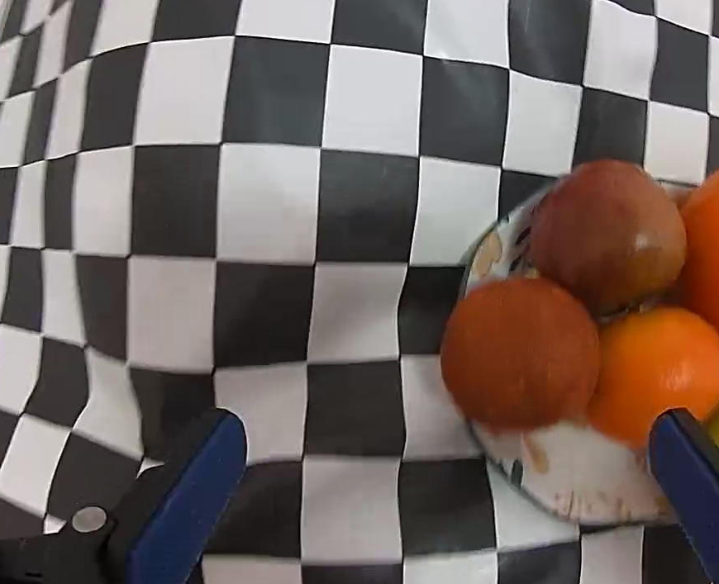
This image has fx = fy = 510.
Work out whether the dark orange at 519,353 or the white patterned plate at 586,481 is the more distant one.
The white patterned plate.
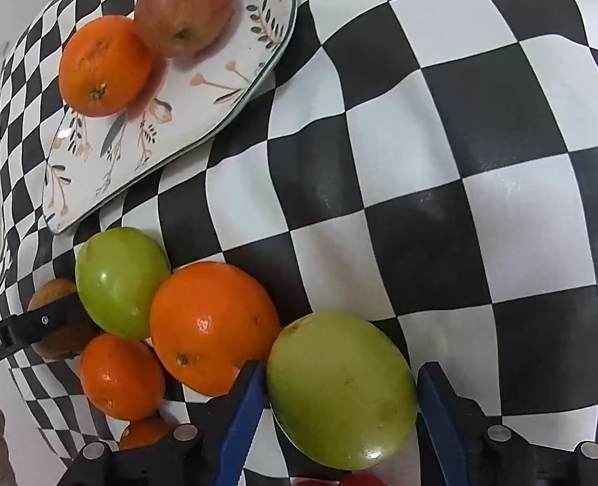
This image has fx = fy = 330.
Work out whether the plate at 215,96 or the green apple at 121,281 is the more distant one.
The plate.
